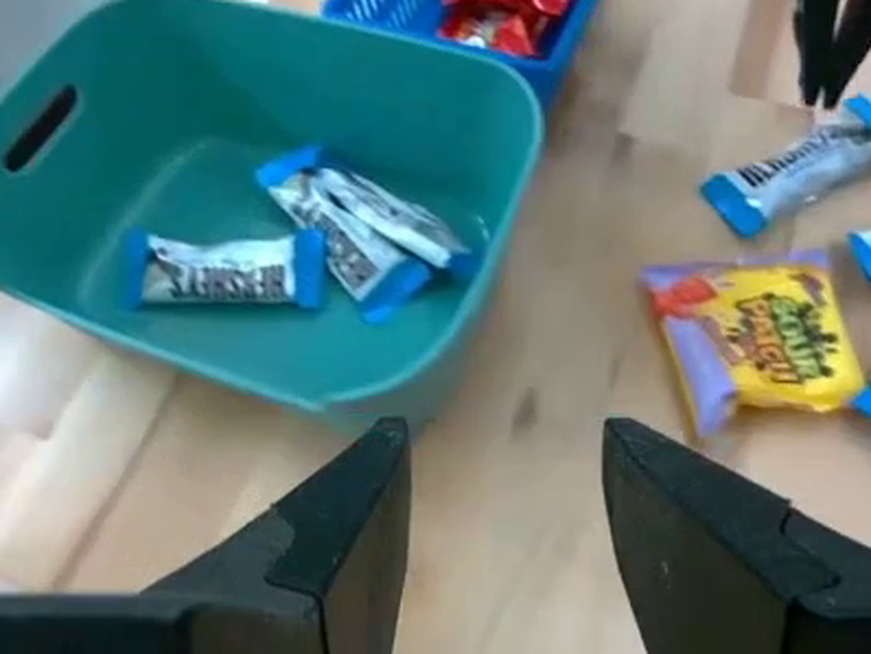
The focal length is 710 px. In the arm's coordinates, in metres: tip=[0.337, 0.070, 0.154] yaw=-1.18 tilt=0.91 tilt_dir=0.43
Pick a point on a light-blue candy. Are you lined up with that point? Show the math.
Light-blue candy: pixel (797, 165)
Where the gripper would land if it went straight down: (499, 622)
Offset right in the image ≈ 0.139 m
Offset up in the image ≈ 0.184 m
Image right, in the arm's axes = (cos(yaw), sin(yaw)) = (cos(-1.18), sin(-1.18)) = (0.381, -0.925)
Image up, in the arm's axes = (-sin(yaw), cos(yaw)) = (0.925, 0.381)
Move = offset right · image right + offset up · image up = 0.139 · (0.381, -0.925) + 0.184 · (0.925, 0.381) = (0.223, -0.058) m
New position = tip + move = (0.337, 0.070) + (0.223, -0.058) = (0.560, 0.012) m
Distance to move = √(0.223² + (-0.058)²) = 0.230 m
Lined up (within 0.02 m)? 0.230 ≥ 0.02, so no
